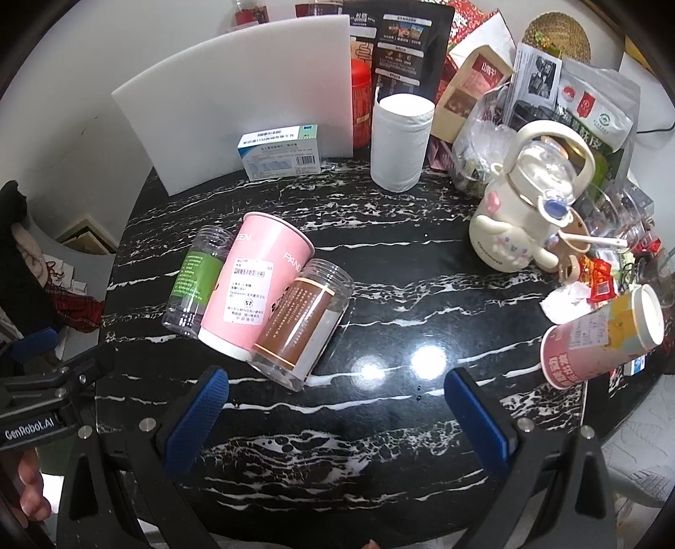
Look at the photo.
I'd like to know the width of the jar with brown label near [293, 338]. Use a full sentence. The true width of the jar with brown label near [293, 338] is 58mm.
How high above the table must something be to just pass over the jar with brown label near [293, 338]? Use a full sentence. The top of the jar with brown label near [293, 338] is 61mm above the table.
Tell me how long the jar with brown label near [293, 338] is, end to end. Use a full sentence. The true length of the jar with brown label near [293, 338], not its pixel size, is 120mm.
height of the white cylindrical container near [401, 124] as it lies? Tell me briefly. The white cylindrical container near [401, 124] stands 133mm high.
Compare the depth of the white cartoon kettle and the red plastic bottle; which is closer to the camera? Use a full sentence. Comparing how far the white cartoon kettle and the red plastic bottle are from the camera, the nearer is the white cartoon kettle.
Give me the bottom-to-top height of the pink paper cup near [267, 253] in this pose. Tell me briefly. The pink paper cup near [267, 253] stands 85mm high.
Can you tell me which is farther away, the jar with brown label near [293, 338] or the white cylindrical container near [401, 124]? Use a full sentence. Of the jar with brown label near [293, 338] and the white cylindrical container near [401, 124], the one sitting further away is the white cylindrical container.
